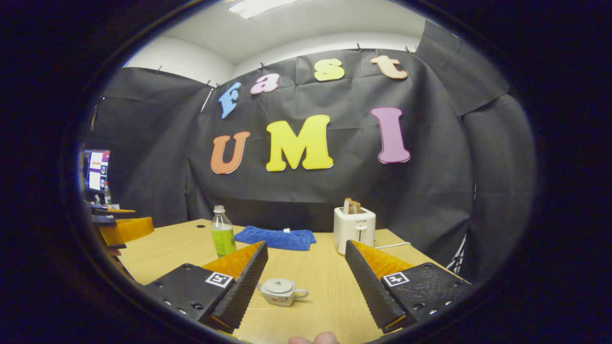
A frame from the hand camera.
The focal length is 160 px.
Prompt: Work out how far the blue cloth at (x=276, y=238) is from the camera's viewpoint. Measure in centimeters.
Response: 63.1

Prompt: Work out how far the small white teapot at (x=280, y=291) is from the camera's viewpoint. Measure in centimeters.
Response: 20.6

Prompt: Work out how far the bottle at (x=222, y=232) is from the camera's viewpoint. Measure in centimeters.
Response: 31.3

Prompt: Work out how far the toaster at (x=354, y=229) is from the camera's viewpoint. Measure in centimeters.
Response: 45.0

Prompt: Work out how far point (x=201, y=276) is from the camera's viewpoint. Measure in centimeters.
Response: 6.2

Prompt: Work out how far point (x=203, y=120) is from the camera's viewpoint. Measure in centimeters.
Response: 115.3

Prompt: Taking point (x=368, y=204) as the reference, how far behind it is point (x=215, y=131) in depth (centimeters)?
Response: 37.5

